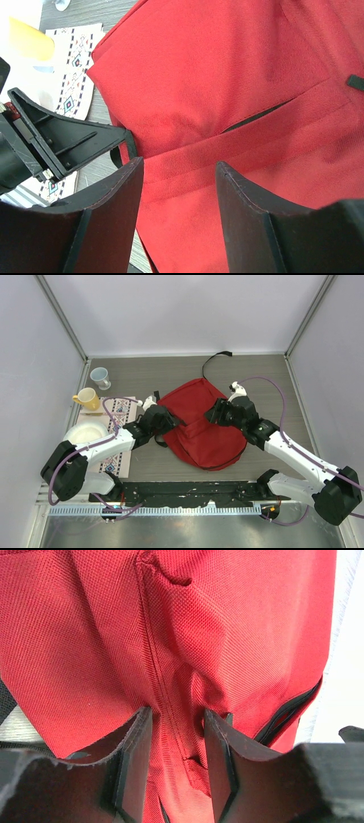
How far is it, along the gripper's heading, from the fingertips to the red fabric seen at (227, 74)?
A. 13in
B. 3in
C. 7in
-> B
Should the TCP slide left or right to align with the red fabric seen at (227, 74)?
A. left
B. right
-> B
